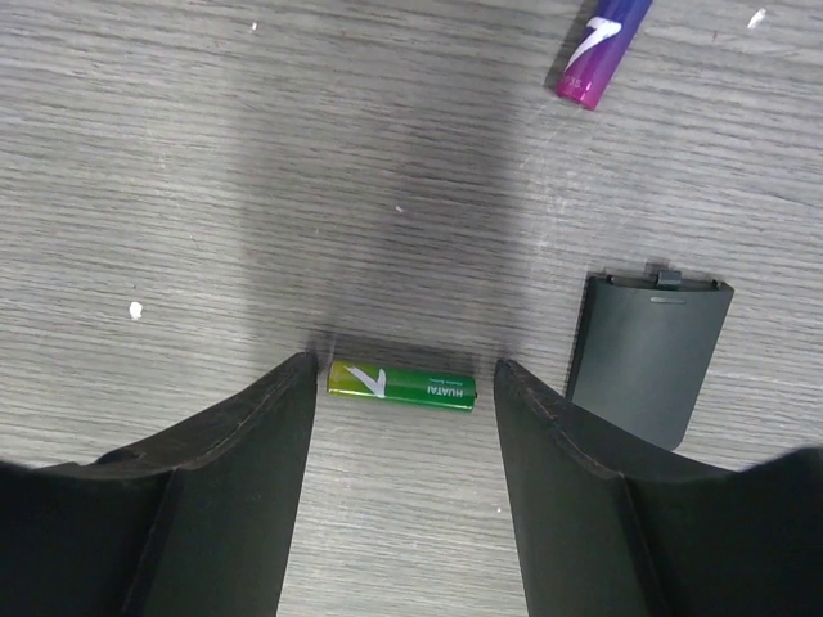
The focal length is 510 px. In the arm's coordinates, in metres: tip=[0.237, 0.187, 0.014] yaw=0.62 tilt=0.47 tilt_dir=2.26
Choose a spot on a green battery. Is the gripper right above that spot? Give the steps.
Green battery: pixel (350, 379)
Going straight down, the gripper lands at: (404, 368)
Offset right in the image ~ -0.015 m
Offset up in the image ~ 0.001 m
Image right, in the arm's axes = (cos(yaw), sin(yaw)) = (cos(0.62), sin(0.62)) = (0.814, 0.581)
Image up, in the arm's axes = (-sin(yaw), cos(yaw)) = (-0.581, 0.814)
Move = offset right * image right + offset up * image up = -0.015 * (0.814, 0.581) + 0.001 * (-0.581, 0.814) = (-0.013, -0.008) m
Goal = tip + move = (0.237, 0.187) + (-0.013, -0.008) = (0.224, 0.179) m
Distance to move = sqrt((-0.013)**2 + (-0.008)**2) = 0.015 m
Lined up (within 0.02 m)? 0.015 < 0.02, so yes
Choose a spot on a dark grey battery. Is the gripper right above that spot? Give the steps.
Dark grey battery: pixel (647, 337)
Going straight down, the gripper lands at: (404, 368)
Offset right in the image ~ 0.069 m
Offset up in the image ~ 0.014 m
Image right, in the arm's axes = (cos(yaw), sin(yaw)) = (cos(0.62), sin(0.62)) = (0.814, 0.581)
Image up, in the arm's axes = (-sin(yaw), cos(yaw)) = (-0.581, 0.814)
Move = offset right * image right + offset up * image up = 0.069 * (0.814, 0.581) + 0.014 * (-0.581, 0.814) = (0.048, 0.051) m
Goal = tip + move = (0.237, 0.187) + (0.048, 0.051) = (0.285, 0.238) m
Distance to move = sqrt(0.048**2 + 0.051**2) = 0.070 m
Lined up (within 0.02 m)? 0.070 >= 0.02, so no
